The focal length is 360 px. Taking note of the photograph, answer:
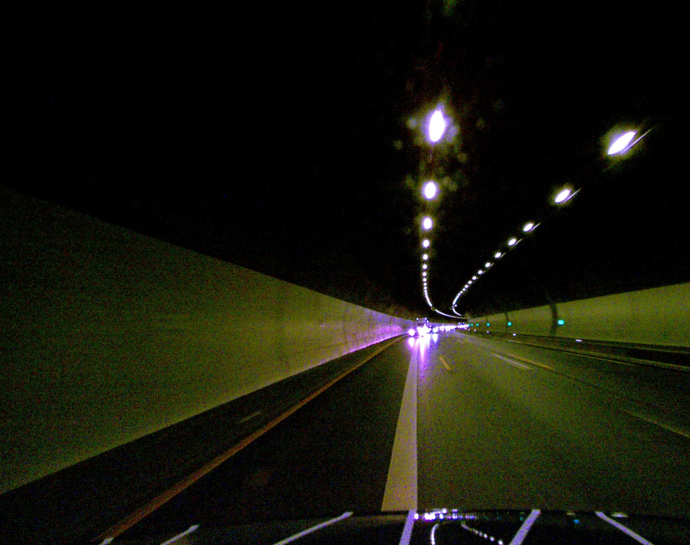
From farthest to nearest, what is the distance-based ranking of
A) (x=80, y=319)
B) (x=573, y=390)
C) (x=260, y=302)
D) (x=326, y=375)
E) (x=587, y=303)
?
1. (x=587, y=303)
2. (x=326, y=375)
3. (x=260, y=302)
4. (x=573, y=390)
5. (x=80, y=319)

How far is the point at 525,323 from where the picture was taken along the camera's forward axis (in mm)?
40056

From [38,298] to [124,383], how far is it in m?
1.63

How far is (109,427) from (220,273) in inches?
144

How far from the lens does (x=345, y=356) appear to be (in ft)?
64.5

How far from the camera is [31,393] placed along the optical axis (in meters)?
4.57

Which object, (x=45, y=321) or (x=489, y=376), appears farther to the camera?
(x=489, y=376)

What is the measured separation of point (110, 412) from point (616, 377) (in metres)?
11.9

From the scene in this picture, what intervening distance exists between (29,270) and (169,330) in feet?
7.83

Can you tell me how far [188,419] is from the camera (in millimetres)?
6715

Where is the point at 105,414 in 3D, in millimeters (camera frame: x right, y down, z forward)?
(-3095, 1920, 5297)

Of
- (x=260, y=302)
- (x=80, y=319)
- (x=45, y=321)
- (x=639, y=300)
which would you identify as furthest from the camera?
(x=639, y=300)

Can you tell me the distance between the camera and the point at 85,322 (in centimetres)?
537

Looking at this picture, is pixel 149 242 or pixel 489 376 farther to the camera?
pixel 489 376

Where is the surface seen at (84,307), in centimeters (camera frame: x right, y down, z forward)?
(-322, 50, 536)

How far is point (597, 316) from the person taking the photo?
2234 cm

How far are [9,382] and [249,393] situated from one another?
499cm

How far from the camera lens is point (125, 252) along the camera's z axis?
5900 millimetres

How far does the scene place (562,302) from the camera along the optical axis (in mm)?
28162

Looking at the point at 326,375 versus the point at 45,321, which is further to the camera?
the point at 326,375

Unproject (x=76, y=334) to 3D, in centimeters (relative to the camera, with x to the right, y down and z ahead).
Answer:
(-325, 83, 521)

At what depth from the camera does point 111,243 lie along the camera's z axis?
5650 millimetres

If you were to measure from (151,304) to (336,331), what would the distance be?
13.1 meters
